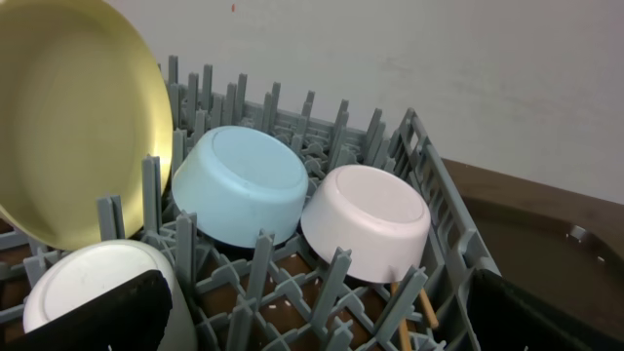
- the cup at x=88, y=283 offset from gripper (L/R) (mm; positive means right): -99
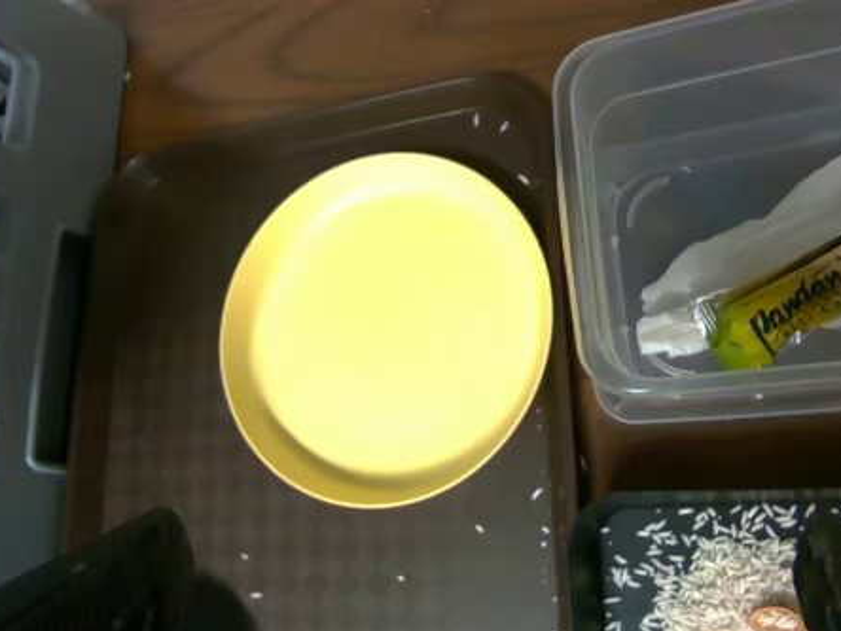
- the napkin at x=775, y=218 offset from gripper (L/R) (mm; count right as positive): 124
